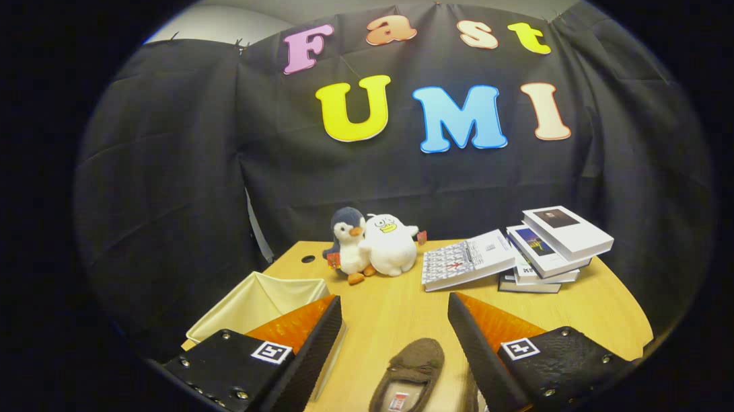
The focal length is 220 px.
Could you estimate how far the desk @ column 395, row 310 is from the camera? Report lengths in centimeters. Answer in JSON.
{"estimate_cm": 45.4}
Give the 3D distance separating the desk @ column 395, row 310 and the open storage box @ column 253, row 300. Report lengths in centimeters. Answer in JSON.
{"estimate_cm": 31.8}
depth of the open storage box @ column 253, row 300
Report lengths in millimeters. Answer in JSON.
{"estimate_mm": 382}
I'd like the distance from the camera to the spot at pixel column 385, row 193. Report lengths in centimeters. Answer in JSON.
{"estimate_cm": 88.1}
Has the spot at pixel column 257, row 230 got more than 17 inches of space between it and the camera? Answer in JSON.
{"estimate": true}
